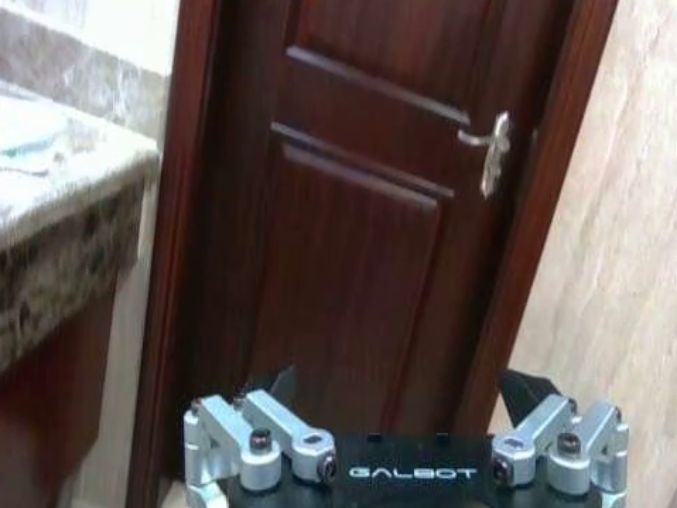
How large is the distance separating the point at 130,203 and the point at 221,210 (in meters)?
0.218

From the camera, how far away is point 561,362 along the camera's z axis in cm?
104.9

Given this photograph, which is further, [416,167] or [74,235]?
[416,167]

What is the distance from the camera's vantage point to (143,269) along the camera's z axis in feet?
3.472

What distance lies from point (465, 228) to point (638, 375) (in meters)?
0.485

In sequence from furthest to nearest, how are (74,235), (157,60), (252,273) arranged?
(252,273) > (157,60) > (74,235)

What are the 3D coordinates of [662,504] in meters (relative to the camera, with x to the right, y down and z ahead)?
(0.829, 0.481, 1.130)

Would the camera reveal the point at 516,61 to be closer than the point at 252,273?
Yes

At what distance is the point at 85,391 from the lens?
1.076 metres

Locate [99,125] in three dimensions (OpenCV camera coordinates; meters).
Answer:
(-0.483, -0.197, 0.965)

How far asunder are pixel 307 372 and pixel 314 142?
0.444 metres

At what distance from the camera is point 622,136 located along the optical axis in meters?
0.910

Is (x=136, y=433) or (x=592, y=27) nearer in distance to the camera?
(x=592, y=27)

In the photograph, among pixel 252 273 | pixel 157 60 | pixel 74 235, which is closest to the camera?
pixel 74 235

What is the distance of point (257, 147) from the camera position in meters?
1.076

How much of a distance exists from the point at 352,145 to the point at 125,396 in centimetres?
70.7

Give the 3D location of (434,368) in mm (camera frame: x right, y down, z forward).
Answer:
(247, 219, 1173)

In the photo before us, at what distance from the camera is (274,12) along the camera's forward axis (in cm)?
100.3

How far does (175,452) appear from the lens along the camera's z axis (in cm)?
129.4

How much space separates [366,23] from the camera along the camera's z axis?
99.5 centimetres

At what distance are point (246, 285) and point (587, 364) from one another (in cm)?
83.0

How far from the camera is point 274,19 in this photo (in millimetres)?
1006

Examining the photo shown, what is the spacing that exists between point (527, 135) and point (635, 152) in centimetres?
22.0
